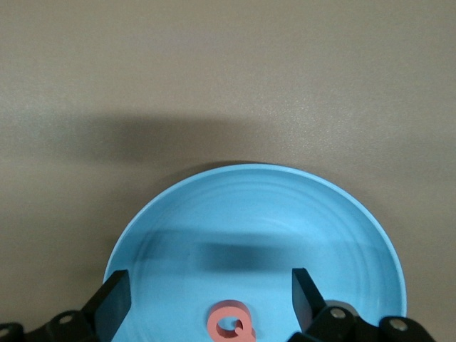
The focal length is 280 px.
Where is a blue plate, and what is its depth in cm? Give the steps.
Position in the image: (284, 214)
Edge pixels: (112, 252), (395, 252)
Size in pixels = 395 - 112 = 283 px
Physical size: about 17.8 cm
Distance from the camera = focal length * physical size / size in pixels = 280 * 17.8 / 283 = 17.6 cm
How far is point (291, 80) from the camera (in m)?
0.18
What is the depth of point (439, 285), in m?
0.20
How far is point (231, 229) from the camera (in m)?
0.19
